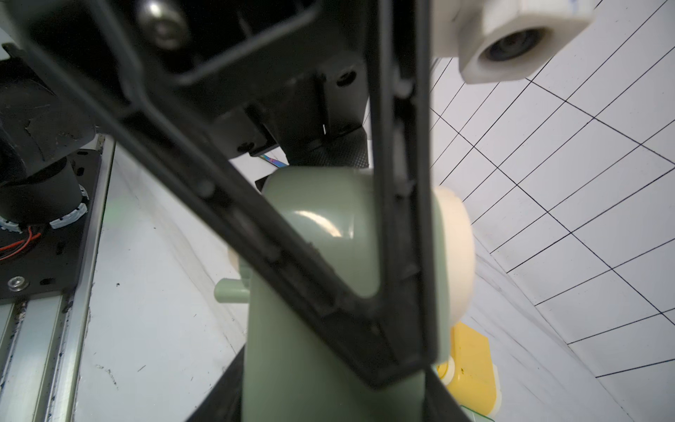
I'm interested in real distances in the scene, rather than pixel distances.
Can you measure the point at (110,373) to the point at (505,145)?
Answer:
around 75.1 centimeters
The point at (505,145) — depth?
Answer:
around 55.4 centimeters
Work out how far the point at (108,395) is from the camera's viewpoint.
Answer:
around 19.2 centimeters
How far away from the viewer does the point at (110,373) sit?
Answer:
around 20.0 centimeters
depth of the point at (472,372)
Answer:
around 28.5 centimeters
